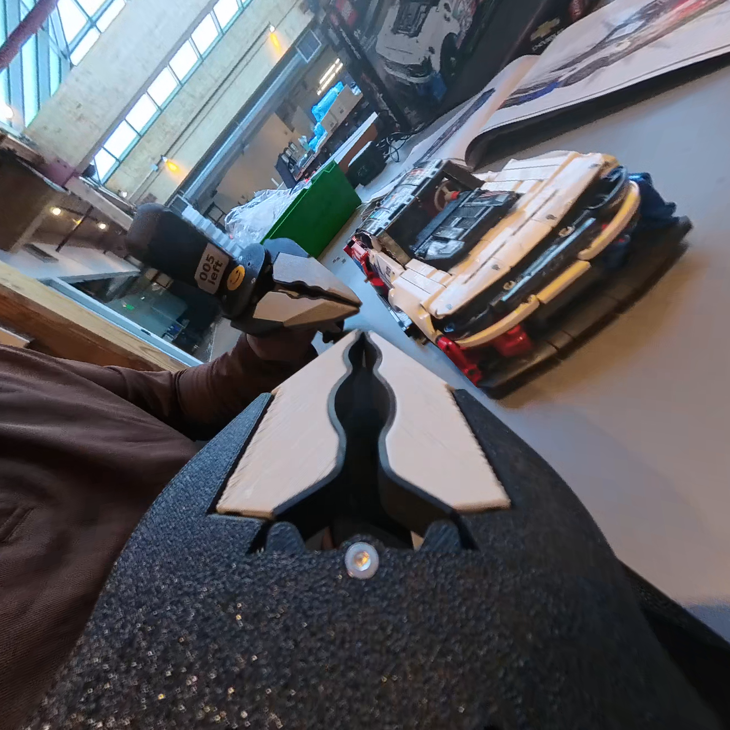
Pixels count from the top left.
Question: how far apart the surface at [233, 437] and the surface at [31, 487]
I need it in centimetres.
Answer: 25 cm

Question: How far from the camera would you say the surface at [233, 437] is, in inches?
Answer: 3 in

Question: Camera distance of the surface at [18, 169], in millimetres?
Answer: 3813 mm

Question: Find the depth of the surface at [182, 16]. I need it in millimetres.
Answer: 4108 mm

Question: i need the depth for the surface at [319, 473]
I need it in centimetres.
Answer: 7 cm

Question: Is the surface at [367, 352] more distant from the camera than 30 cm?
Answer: No

